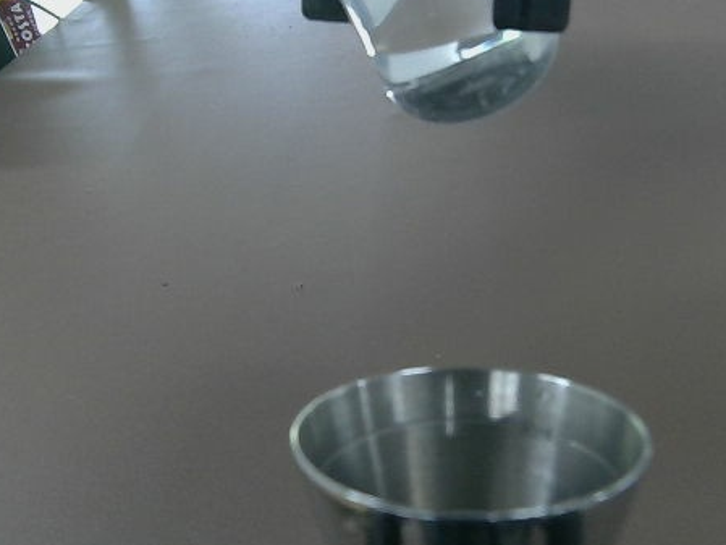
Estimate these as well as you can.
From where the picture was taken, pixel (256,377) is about 42.2 centimetres away.
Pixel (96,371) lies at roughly 44.7 centimetres from the camera.
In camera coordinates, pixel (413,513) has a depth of 8.7 centimetres.
